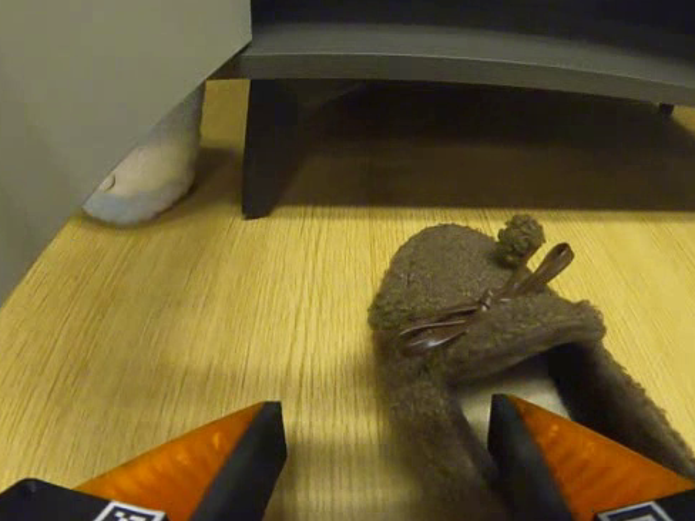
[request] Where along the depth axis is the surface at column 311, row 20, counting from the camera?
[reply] 32.0 cm.
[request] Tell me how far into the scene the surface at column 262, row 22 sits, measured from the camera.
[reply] About 31.4 cm from the camera.
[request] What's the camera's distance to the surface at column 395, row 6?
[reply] Maybe 36.4 cm.
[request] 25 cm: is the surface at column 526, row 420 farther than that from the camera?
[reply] no
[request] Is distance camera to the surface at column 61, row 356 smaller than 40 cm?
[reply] yes
